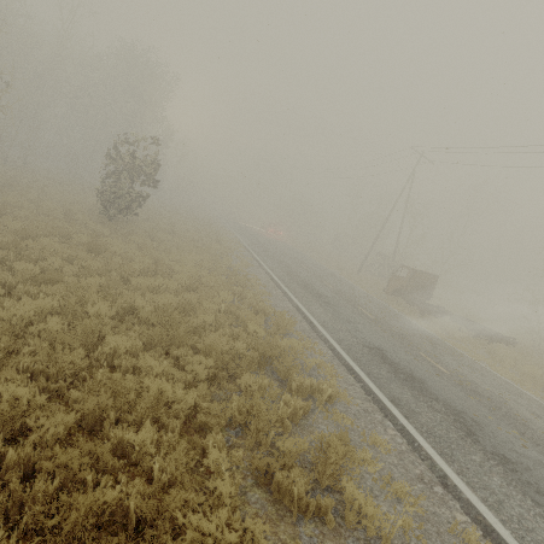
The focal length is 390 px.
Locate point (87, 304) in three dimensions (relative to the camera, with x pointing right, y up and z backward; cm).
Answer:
(-409, -73, -832)

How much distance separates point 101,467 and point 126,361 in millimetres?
2419

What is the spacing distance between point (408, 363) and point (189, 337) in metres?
6.82

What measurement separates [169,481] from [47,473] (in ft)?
4.68

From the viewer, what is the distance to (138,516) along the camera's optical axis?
4051 mm

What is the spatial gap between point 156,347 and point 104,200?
13309mm

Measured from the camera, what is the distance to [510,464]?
24.4 feet

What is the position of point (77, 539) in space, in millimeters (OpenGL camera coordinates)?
(-1725, -2378, -3295)

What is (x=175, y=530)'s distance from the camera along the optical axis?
3796 millimetres

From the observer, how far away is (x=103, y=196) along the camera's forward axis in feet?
63.0

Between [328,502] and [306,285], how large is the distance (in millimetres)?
15344

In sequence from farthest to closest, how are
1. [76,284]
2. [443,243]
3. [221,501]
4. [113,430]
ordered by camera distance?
[443,243] > [76,284] > [113,430] > [221,501]

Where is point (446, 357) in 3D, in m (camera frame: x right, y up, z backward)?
(6.27, -3.11, -14.19)

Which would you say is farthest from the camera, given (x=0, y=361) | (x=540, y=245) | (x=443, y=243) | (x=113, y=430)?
(x=540, y=245)

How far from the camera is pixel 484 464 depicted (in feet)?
23.4

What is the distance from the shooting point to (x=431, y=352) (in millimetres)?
14086

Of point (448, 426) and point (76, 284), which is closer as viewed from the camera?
point (448, 426)

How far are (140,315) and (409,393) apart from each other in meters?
6.65

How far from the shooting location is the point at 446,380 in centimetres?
1134

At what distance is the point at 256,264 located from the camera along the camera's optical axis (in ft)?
74.4

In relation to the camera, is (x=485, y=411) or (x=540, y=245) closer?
(x=485, y=411)

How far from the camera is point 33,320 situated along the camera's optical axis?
7316mm

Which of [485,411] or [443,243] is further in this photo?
[443,243]
